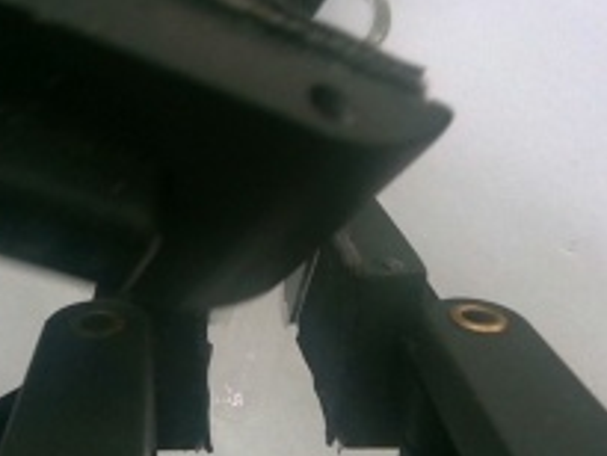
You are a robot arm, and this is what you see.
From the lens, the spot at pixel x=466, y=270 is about 199mm away.
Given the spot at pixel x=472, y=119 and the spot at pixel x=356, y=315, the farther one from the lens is the spot at pixel x=472, y=119.
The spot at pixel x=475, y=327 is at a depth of 87mm.
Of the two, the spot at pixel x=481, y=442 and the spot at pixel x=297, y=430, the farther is the spot at pixel x=297, y=430.
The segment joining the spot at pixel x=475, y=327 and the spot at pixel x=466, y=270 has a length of 114mm.
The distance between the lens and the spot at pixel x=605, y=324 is 192mm.
